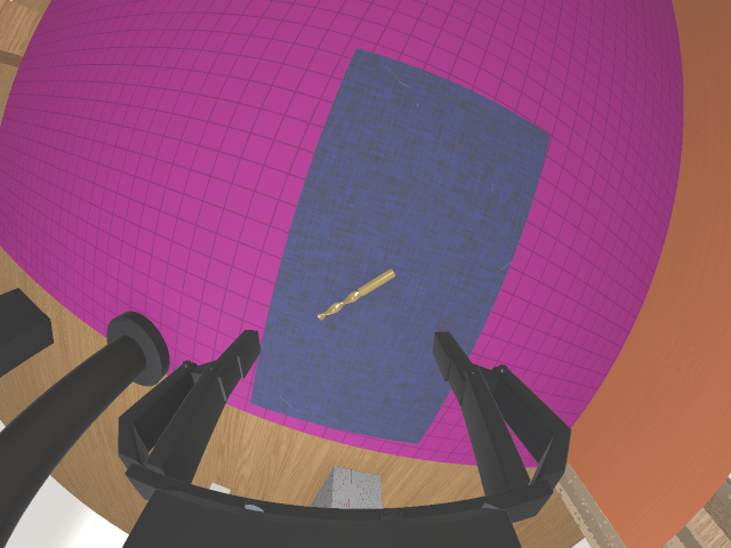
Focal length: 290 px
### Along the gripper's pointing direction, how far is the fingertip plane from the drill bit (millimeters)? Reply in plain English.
Close to 82 millimeters.

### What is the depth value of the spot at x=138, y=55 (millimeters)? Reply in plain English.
Somewhere near 179 millimeters.

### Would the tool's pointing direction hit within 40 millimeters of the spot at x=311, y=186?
nope

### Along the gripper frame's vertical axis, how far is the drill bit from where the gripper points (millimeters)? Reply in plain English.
Looks like 5 millimeters up.

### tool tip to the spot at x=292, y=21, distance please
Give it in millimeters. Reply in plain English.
Approximately 282 millimeters.

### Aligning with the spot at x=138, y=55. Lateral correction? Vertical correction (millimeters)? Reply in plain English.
I'd say 238 millimeters to the left and 270 millimeters up.

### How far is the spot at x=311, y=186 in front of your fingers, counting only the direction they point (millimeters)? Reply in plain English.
89 millimeters from the fingertips.

